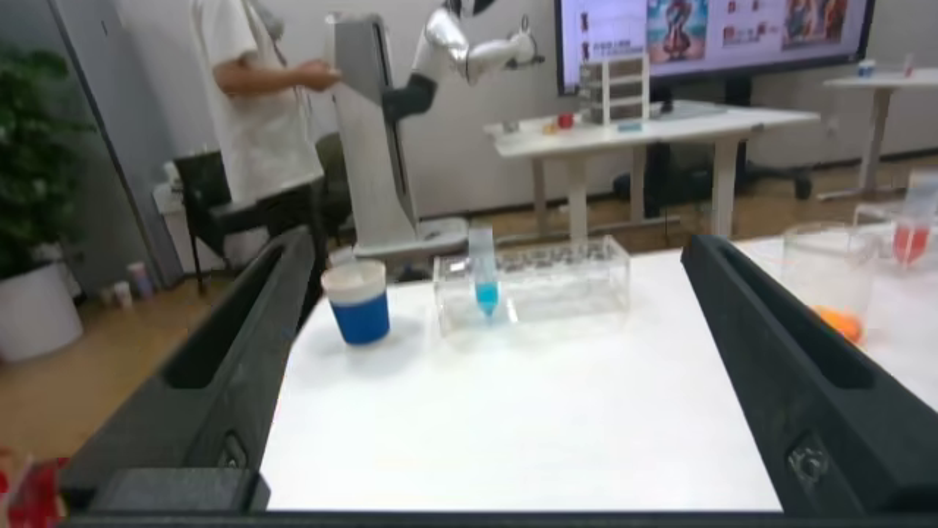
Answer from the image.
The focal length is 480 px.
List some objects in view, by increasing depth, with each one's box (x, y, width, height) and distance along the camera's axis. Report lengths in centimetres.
clear plastic cup: [781, 223, 100, 120]; 43.4 cm
orange ball: [813, 307, 50, 38]; 45.0 cm
blue paper cup: [322, 261, 68, 85]; 54.0 cm
tube with blue liquid: [469, 227, 31, 91]; 55.9 cm
white drawer organizer: [579, 54, 72, 72]; 207.9 cm
black chair: [174, 133, 178, 162]; 231.2 cm
large monitor: [555, 0, 320, 94]; 289.2 cm

